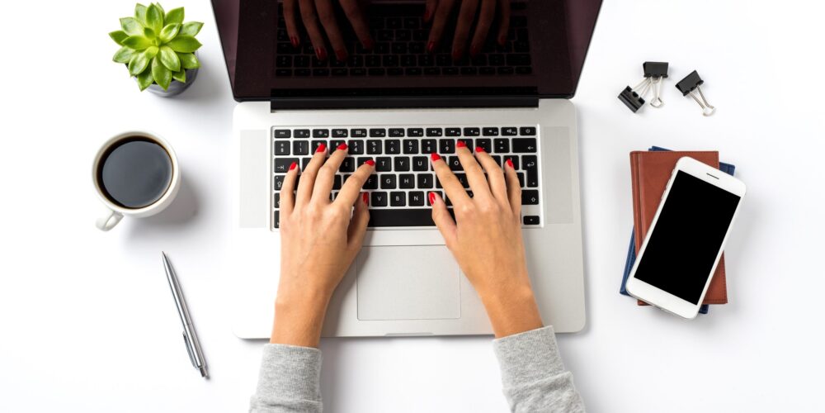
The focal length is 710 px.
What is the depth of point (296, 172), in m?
0.710
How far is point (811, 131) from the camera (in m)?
0.766
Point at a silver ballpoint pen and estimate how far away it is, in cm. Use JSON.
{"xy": [186, 320], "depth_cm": 70.4}
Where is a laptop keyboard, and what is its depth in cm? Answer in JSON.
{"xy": [410, 165], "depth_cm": 72.1}
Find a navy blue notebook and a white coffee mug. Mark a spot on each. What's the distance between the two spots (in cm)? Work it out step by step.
Navy blue notebook: at (634, 237), depth ≈ 72.9 cm
White coffee mug: at (134, 212), depth ≈ 67.1 cm
Gap across the image ≈ 48.8 cm
Depth gap = 72.9 − 67.1 = 5.8 cm
Distance = √(gap across the image² + depth gap²) = √(48.8² + 5.8²) = 49.1 cm
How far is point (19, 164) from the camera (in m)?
0.735
